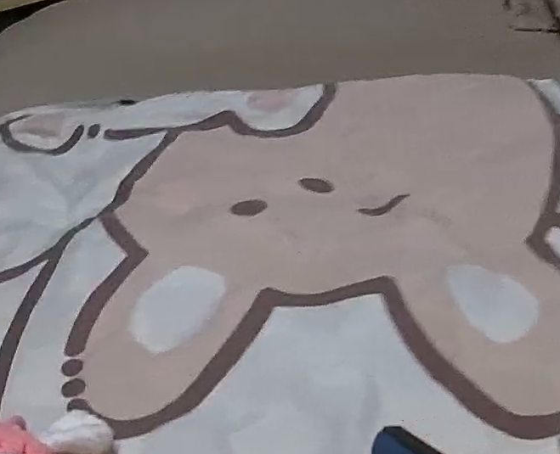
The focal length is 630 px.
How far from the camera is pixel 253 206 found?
0.413 metres

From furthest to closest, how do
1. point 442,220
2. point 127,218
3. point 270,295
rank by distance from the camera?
point 127,218
point 442,220
point 270,295

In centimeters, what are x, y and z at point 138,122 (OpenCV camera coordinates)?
(-11.8, -9.0, 52.7)

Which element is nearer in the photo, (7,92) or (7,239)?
(7,239)

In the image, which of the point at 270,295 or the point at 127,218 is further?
the point at 127,218

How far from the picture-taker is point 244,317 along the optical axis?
329 millimetres

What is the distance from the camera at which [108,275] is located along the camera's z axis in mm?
366

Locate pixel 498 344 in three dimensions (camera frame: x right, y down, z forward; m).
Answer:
(0.108, 0.055, 0.294)

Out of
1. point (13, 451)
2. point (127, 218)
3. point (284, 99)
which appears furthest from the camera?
point (284, 99)

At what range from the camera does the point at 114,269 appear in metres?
0.370

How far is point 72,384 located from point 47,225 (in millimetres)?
164

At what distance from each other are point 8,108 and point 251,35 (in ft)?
0.940

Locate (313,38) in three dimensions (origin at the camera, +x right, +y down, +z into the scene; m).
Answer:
(0.042, -0.211, 0.690)

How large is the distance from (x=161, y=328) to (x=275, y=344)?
0.062 metres

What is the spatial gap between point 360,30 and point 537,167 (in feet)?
1.183

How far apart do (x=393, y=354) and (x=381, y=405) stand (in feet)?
0.101

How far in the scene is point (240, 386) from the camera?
29.1 centimetres

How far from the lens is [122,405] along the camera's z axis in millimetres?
285

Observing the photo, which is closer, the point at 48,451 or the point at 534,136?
the point at 48,451

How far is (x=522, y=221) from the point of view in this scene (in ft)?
1.204

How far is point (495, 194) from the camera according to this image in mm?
389

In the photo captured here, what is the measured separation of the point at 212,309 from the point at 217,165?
0.152 m

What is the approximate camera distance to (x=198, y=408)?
0.282m
